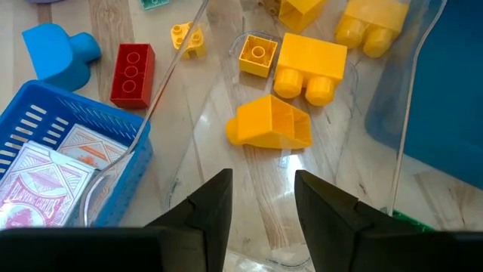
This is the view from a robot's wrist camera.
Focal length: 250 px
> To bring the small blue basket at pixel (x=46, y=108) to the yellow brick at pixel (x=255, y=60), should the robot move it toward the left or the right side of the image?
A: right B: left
A
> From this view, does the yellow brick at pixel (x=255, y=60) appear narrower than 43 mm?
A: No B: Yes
B
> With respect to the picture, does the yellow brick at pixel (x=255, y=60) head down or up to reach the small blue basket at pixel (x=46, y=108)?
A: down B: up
A
